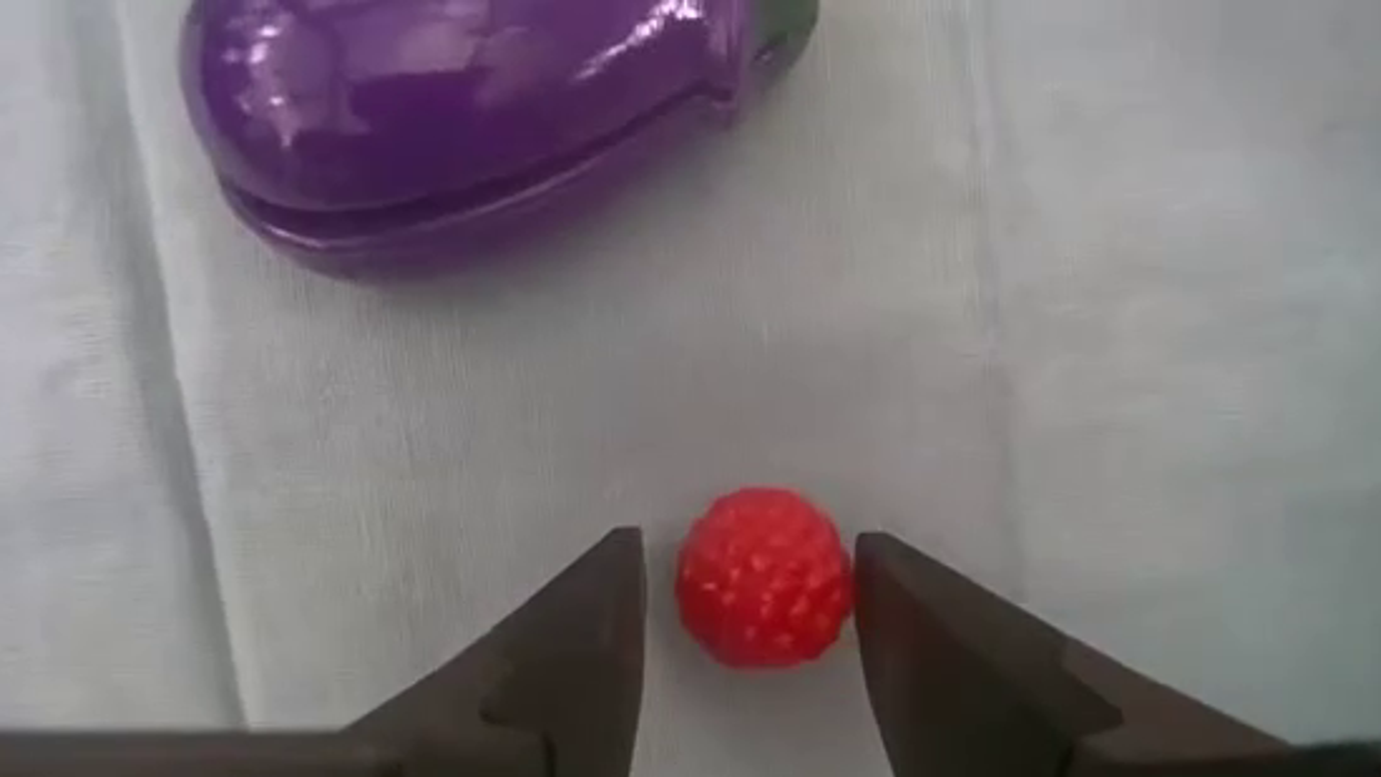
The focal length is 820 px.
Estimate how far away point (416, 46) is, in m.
0.082
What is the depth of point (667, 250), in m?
0.111
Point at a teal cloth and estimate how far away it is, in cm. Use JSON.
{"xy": [1133, 378], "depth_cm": 11.7}
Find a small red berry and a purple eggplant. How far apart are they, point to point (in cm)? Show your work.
Small red berry: pixel (763, 579), depth: about 10.1 cm
Purple eggplant: pixel (481, 114), depth: about 8.4 cm
Gap in the image plane: about 6.0 cm
Depth gap = 10.1 - 8.4 = 1.7 cm
Total distance = sqrt(gap in the image plane^2 + depth gap^2) = sqrt(6.0^2 + 1.7^2) = 6.2 cm
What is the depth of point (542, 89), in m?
0.086
